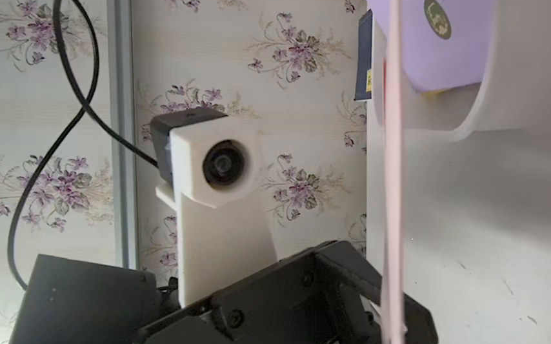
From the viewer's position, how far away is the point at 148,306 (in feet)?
0.892

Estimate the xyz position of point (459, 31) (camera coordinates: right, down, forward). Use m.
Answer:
(0.124, -0.090, 0.278)

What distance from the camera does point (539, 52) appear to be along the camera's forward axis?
0.185m

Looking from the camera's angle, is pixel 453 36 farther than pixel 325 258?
Yes

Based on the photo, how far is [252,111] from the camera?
2.642 feet

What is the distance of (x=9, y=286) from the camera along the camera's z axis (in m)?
0.806

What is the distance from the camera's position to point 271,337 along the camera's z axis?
212 mm

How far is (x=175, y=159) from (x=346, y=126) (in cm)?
63.2

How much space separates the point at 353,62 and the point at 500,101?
24.93 inches

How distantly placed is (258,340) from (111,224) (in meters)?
0.648

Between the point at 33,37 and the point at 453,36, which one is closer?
the point at 453,36

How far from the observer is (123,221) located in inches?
30.60

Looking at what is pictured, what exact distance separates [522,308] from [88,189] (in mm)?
714

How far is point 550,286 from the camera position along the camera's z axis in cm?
22.5

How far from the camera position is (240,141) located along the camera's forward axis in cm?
20.1

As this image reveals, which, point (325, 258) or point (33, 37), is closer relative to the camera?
point (325, 258)

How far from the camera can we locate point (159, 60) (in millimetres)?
802

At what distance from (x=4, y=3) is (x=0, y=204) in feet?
0.927

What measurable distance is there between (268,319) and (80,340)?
11.5 cm

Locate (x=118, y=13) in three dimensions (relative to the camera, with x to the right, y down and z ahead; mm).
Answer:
(-226, -225, 771)

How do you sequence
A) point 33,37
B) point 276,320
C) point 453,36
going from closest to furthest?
point 276,320 → point 453,36 → point 33,37

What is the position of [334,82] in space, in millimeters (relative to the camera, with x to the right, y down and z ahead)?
(114, -152, 806)

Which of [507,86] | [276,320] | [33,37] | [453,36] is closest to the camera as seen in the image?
[507,86]
